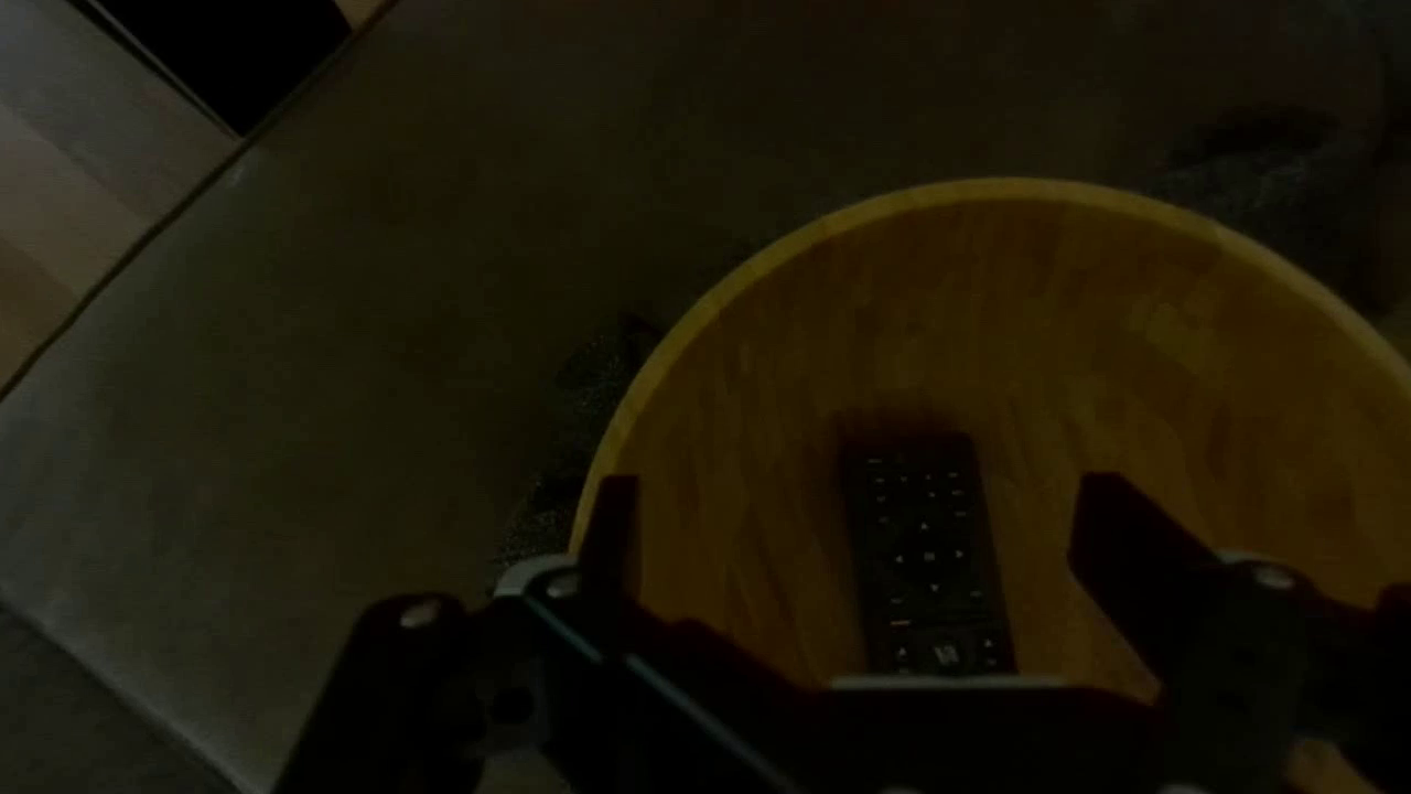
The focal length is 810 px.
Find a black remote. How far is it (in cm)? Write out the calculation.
Location: (926, 551)
Edge pixels: (852, 568), (992, 546)
Size in the image = sqrt((992 - 852)**2 + (568 - 546)**2) = 142 px
True size ~ 5.7 cm
Depth = focal length * true size / size in the image = 810 * 5.7 / 142 = 32.5 cm
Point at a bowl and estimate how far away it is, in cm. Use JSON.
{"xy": [992, 191], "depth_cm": 24.9}
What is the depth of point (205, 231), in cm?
45.4
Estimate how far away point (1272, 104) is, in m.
0.49
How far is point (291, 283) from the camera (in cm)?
45.0
